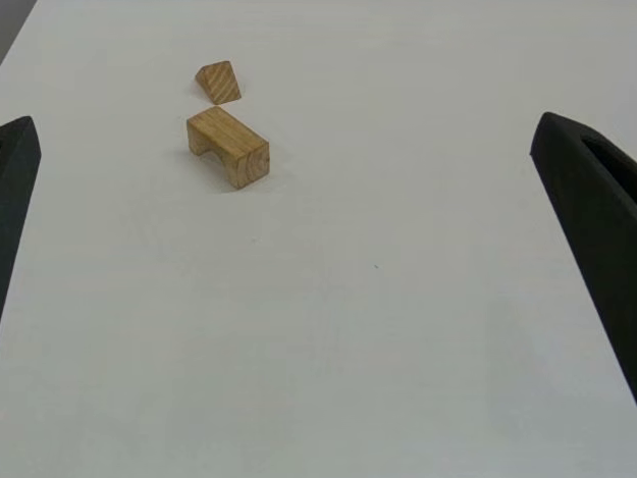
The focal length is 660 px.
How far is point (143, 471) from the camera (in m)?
0.320
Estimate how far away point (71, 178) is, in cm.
48.2
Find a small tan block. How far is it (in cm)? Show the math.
Pixel: (217, 133)
Edge pixels: (193, 117), (263, 175)
Span in the image = √((263 - 193)² + (175 - 117)²) = 91 px
Physical span ≈ 6.7 cm
Depth = focal length · physical span / span in the image = 660 · 6.7 / 91 = 48.6 cm
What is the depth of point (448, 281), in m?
0.405
